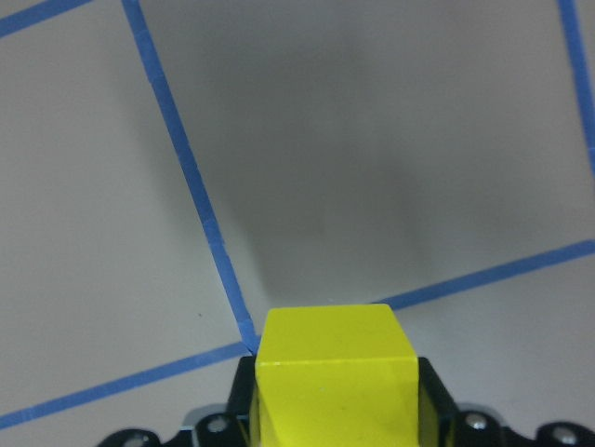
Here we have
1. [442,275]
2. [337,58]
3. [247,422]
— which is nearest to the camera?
[247,422]

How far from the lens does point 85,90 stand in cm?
26.4

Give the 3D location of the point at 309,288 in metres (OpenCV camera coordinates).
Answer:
(0.006, 0.041, 0.282)

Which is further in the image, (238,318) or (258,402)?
(238,318)

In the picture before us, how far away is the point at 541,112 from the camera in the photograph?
10.20 inches

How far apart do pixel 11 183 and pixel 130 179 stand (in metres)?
0.077

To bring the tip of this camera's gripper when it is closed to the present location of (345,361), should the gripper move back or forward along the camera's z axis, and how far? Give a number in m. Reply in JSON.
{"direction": "back", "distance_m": 0.027}

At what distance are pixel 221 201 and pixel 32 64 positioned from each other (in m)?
0.141

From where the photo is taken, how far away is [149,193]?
0.273 meters

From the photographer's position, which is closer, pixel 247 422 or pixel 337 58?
pixel 247 422

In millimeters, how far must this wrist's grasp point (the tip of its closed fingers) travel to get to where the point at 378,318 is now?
28

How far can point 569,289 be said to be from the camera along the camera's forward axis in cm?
27.7

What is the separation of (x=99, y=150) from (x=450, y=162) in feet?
0.717

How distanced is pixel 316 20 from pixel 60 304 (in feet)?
0.799

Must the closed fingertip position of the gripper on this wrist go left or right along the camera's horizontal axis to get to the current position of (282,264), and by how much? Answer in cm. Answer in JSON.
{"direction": "left", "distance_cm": 2.4}

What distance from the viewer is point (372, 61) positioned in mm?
257

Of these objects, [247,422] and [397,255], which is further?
[397,255]

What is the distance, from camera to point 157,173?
0.890 feet

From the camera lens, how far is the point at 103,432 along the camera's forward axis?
0.985ft

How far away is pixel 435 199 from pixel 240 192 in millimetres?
123

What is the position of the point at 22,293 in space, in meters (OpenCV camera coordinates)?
(-0.184, 0.045, 0.285)

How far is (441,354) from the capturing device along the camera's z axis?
28.7cm

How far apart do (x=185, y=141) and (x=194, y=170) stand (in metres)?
0.019

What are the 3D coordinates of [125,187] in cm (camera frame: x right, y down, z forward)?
(-11.1, -2.4, 27.3)

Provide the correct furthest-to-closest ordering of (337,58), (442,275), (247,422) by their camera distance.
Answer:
1. (442,275)
2. (337,58)
3. (247,422)

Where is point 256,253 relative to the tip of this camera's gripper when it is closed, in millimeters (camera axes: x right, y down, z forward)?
(-41, -39, 118)

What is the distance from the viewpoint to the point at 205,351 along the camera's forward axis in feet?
0.952
